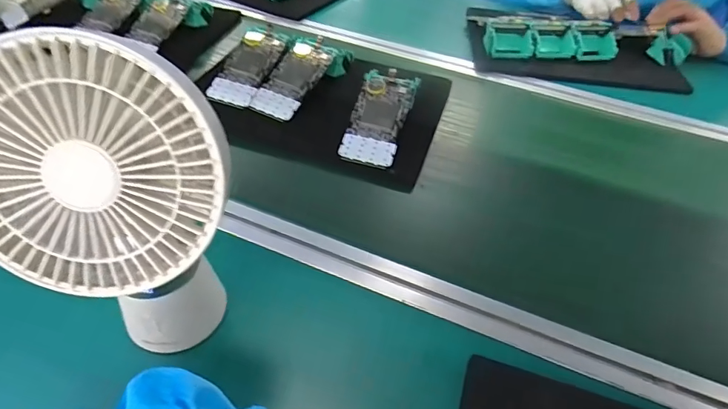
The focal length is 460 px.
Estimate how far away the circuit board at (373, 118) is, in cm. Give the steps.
Edges: (395, 68), (362, 164)
Physical size ≈ 12.9 cm
Size in the image = √((395 − 362)² + (164 − 68)²) = 102 px
Depth = focal length × physical size ÷ size in the image = 460 × 12.9 ÷ 102 = 58.2 cm
